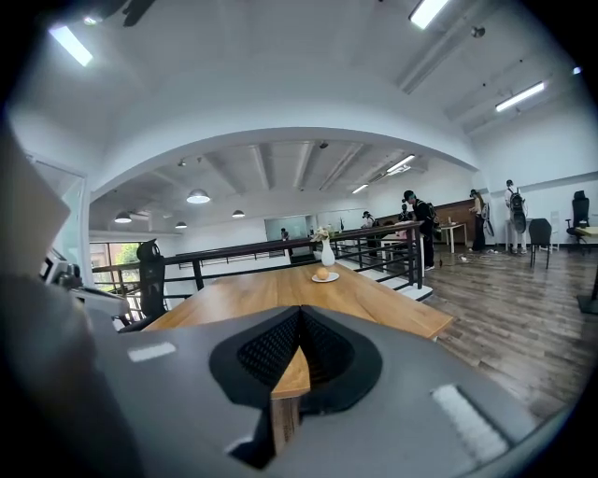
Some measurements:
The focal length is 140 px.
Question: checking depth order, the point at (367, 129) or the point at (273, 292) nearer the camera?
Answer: The point at (273, 292)

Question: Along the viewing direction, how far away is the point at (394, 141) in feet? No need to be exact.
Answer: Approx. 5ft

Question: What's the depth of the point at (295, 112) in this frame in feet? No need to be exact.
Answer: Approx. 4ft

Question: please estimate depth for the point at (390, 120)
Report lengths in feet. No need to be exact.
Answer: Approx. 5ft

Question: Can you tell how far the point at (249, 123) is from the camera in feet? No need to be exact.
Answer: Approx. 4ft

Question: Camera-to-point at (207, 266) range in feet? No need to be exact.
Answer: Approx. 19ft

